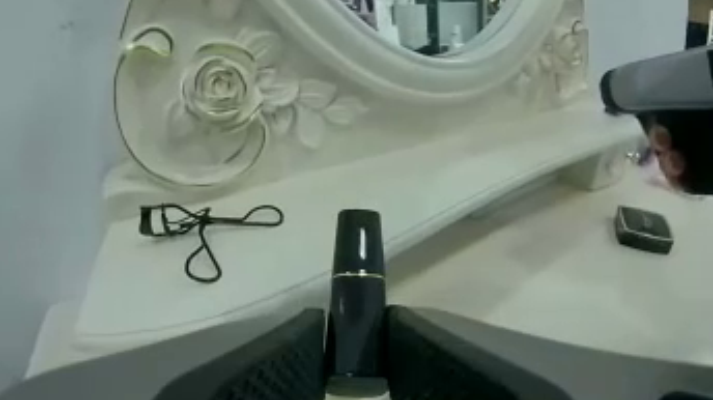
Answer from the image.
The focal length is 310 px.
Can I get the width of the black tube? No need to be exact. Say it as you would aloud. Answer: Two centimetres
Depth reading at the black tube? No need to be exact. Say it as you would aloud. Answer: Eleven centimetres
